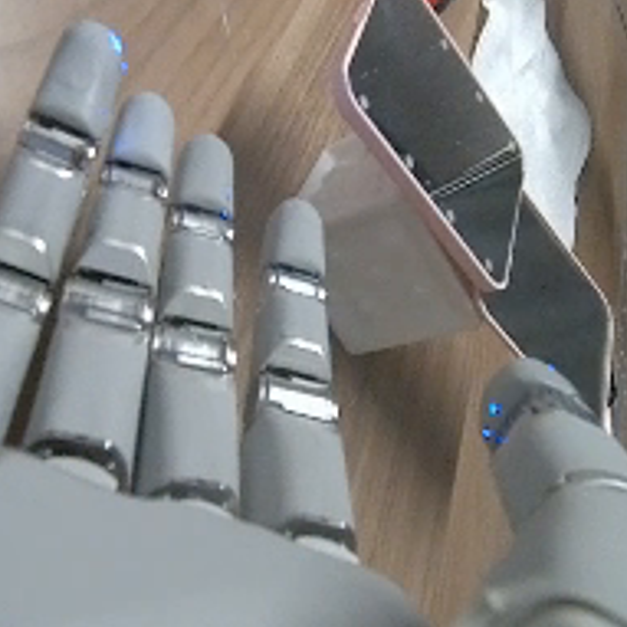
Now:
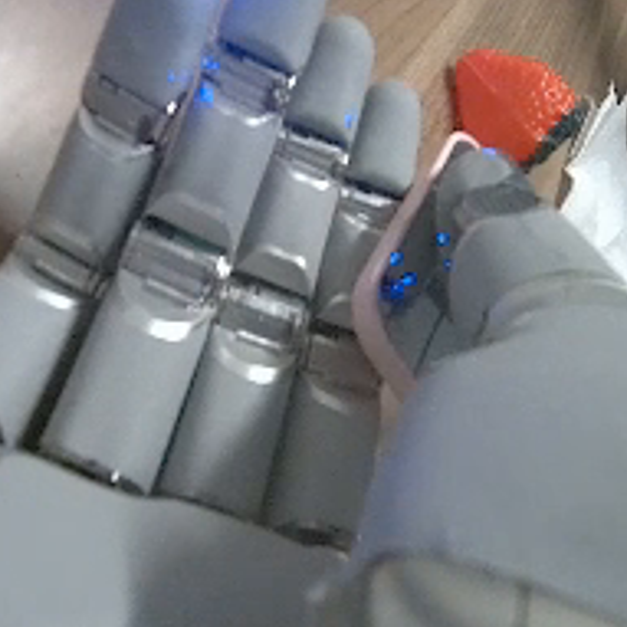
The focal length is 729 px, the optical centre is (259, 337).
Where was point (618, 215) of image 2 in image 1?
[531, 42]
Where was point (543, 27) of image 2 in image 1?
out of view
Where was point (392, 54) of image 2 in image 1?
out of view
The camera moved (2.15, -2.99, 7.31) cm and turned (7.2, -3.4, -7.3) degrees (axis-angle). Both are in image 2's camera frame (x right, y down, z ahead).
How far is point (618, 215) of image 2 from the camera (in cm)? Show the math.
In image 1: (531, 42)
Lens distortion: small, but non-square pixels can throw off triangulation
Depth ≈ 41.0 cm
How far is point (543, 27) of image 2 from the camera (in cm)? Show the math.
In image 1: out of view, so can't triangulate
Depth ≈ 38.2 cm
